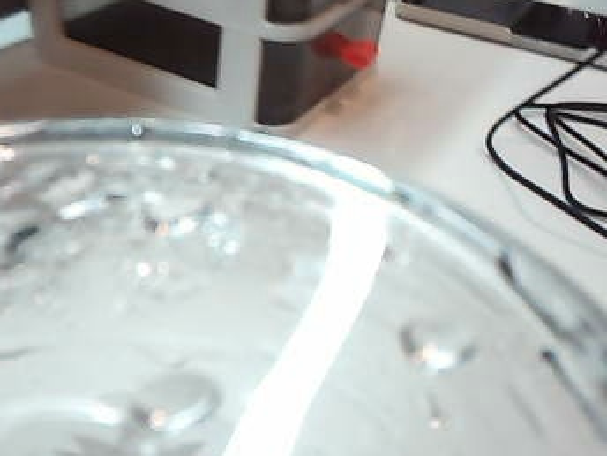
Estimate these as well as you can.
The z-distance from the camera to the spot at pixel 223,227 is 32.5 centimeters.
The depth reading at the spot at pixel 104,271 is 29.2 centimeters.
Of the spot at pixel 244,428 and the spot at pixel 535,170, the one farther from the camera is the spot at pixel 535,170.
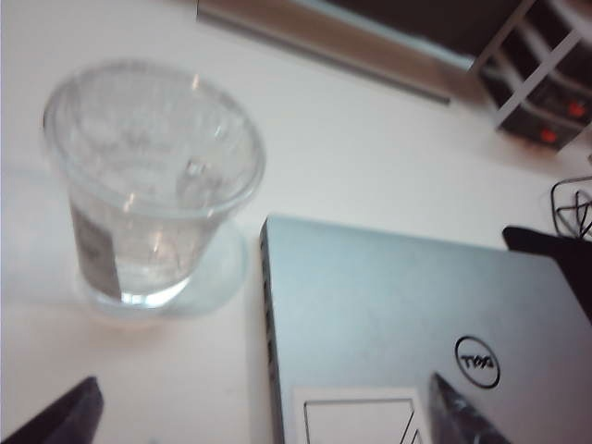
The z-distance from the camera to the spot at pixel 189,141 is 18.7 centimeters.
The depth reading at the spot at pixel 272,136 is 41.3 centimeters.
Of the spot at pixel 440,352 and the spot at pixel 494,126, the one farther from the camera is the spot at pixel 494,126.
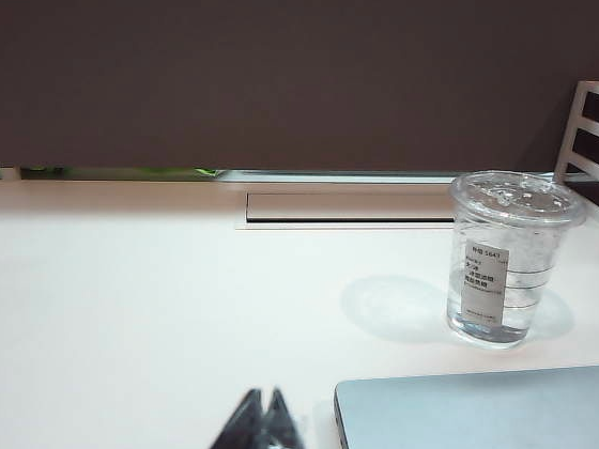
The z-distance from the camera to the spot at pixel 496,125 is 67.6 centimeters.
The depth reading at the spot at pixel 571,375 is 33.0 centimeters.
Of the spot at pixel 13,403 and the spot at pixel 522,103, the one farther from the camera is the spot at pixel 522,103.
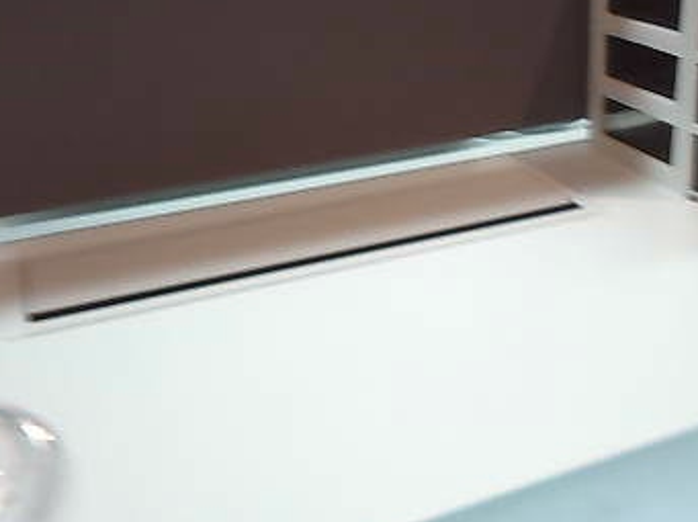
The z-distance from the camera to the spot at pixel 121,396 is 47.7 centimeters.
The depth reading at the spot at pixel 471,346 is 49.0 centimeters.
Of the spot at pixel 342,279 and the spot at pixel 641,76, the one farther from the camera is the spot at pixel 641,76.
